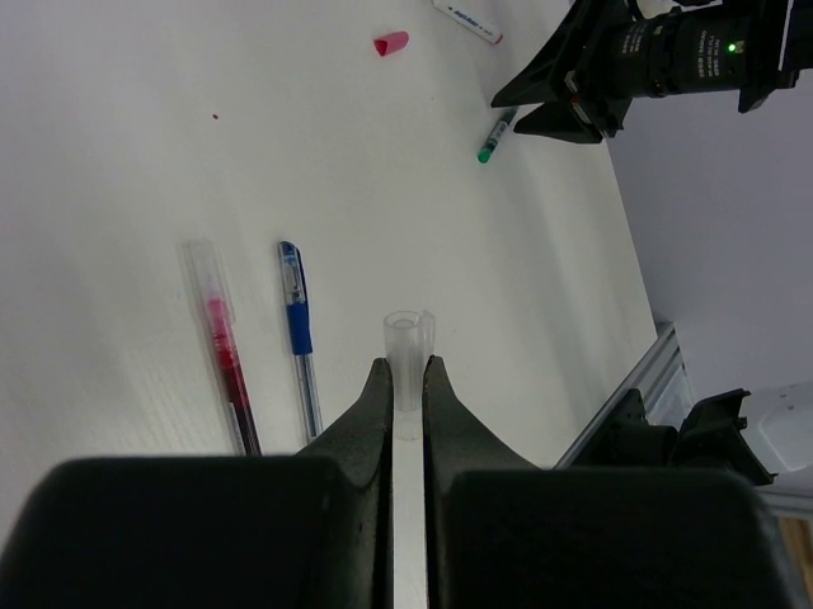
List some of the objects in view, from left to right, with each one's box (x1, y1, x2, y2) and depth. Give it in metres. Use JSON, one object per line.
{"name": "red pen", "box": [188, 240, 262, 455], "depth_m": 0.256}
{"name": "blue pen", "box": [278, 241, 323, 442], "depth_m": 0.286}
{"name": "pink marker cap", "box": [373, 30, 409, 57], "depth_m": 0.368}
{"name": "white marker", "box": [433, 0, 503, 44], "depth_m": 0.475}
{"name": "green marker", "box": [478, 107, 518, 164], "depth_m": 0.451}

